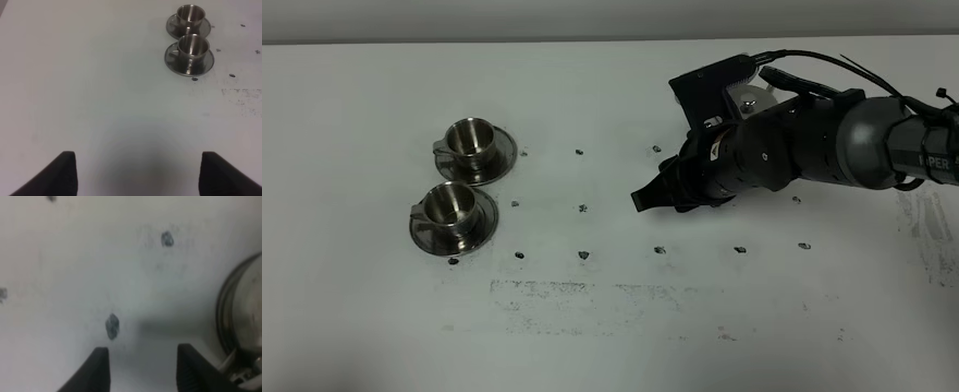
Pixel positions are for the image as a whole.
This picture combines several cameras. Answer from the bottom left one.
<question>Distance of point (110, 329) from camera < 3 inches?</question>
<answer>No</answer>
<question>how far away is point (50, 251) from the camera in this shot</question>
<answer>18.2 centimetres</answer>
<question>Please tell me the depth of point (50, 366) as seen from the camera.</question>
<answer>16.5 centimetres</answer>
